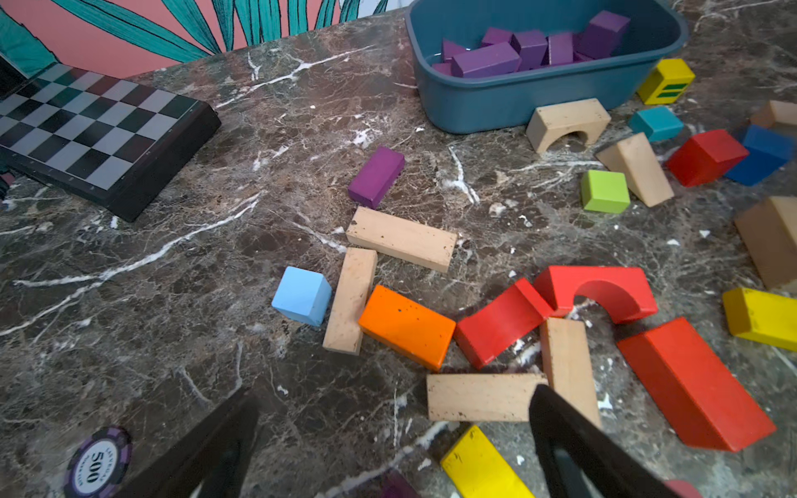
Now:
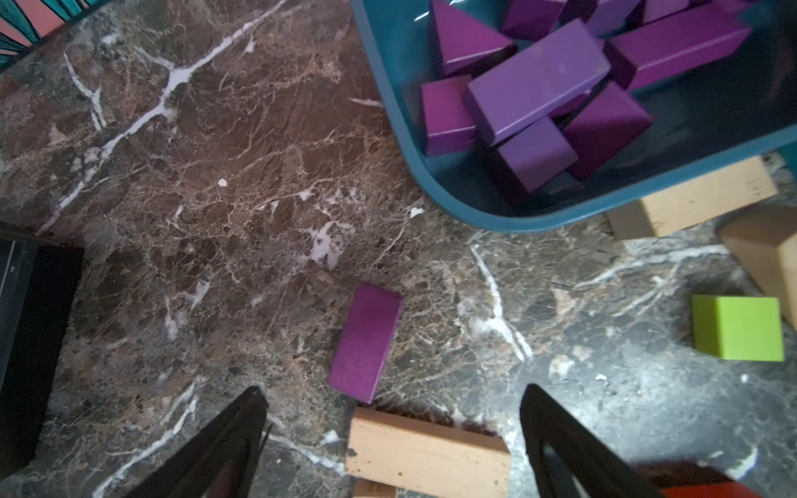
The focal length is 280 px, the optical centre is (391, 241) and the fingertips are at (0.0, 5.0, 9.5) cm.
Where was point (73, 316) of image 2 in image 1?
[198, 153]
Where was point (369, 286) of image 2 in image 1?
[384, 148]
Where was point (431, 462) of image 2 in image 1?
[403, 232]
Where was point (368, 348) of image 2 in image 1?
[377, 174]
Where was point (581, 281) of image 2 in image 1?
[513, 169]
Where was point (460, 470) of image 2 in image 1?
[422, 238]
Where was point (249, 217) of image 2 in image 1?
[322, 122]
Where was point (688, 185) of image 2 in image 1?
[563, 106]
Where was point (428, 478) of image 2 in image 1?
[400, 240]
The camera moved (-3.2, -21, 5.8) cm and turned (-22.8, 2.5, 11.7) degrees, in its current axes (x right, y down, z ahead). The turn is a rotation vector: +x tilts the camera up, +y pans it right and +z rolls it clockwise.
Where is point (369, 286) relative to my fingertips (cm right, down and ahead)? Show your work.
Same point in image 1: (384, 148)
Lens distortion: small
Without the rotation = (384, 148) rotated by (22.8, -2.5, -11.7) degrees = (331, 2)
Parallax in y = 2 - 286 = -284 px
Pixels from centre = 2 - 241 = -239 px
Depth = (focal length * move down - pixels from centre * move ahead) / parallax = (280 * (-21) - (-239) * 5.8) / (-284) = (-5880 - (-1386.2)) / (-284) = -4493.8 / (-284) = 15.8 cm
Right of the camera: about -1.3 cm
Down from the camera: about 2.4 cm
From the fingertips = (right, down, depth) - fingertips = (-1.3, 2.4, 15.8) - (0.0, 5.0, 9.5) = (-1.3, -2.6, 6.3) cm
Is that point where the fingertips would close? no
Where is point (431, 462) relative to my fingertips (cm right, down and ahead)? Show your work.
Same point in image 1: (403, 232)
Lens distortion: small
Without the rotation = (403, 232) rotated by (22.8, -2.5, -11.7) degrees = (377, 112)
Parallax in y = 112 - 462 = -350 px
Pixels from centre = 112 - 241 = -129 px
Depth = (focal length * move down - pixels from centre * move ahead) / parallax = (280 * (-21) - (-129) * 5.8) / (-350) = (-5880 - (-748.2)) / (-350) = -5131.8 / (-350) = 14.7 cm
Right of the camera: about 2.1 cm
Down from the camera: about 10.9 cm
From the fingertips = (right, down, depth) - fingertips = (2.1, 10.9, 14.7) - (0.0, 5.0, 9.5) = (2.1, 5.9, 5.2) cm
Is that point where the fingertips would close? no
